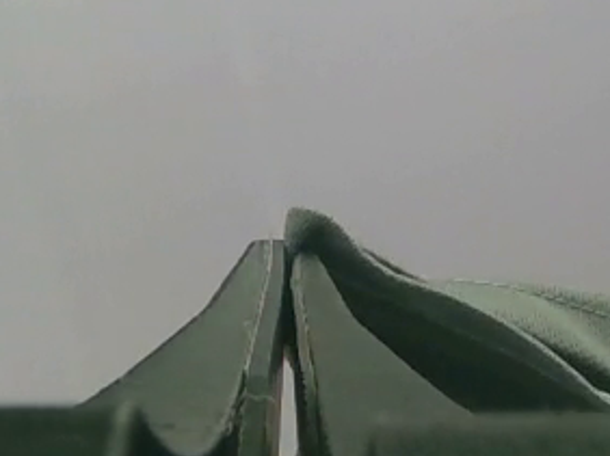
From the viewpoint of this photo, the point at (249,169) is 67.3 centimeters away.
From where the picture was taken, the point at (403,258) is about 72.6 centimeters away.
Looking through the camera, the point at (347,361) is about 9.2 centimeters away.
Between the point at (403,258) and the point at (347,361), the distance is 63.9 centimeters.
